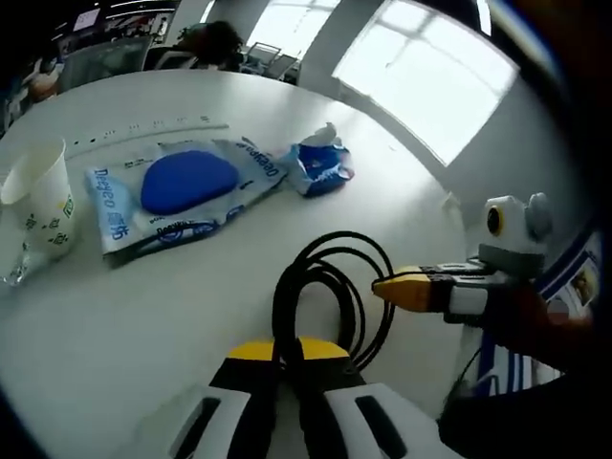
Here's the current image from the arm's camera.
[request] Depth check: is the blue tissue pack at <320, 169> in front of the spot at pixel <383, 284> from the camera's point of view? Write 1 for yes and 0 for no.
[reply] 0
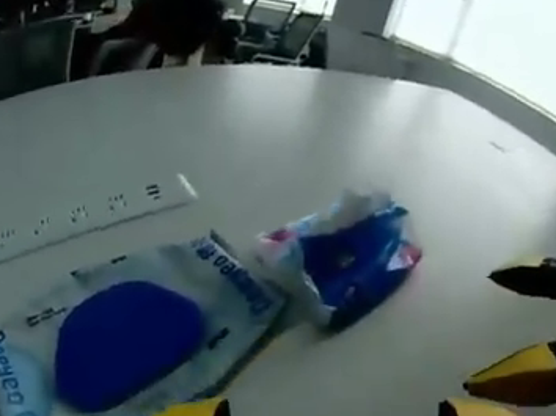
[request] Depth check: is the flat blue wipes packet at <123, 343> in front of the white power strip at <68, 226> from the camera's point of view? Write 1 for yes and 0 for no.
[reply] 1
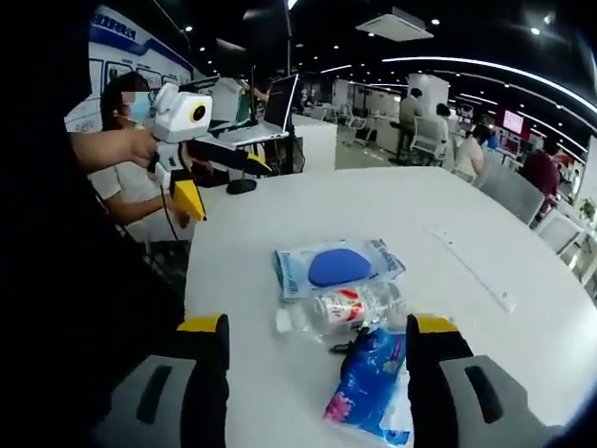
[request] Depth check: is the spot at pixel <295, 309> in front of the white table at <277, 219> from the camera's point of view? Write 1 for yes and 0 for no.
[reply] 1
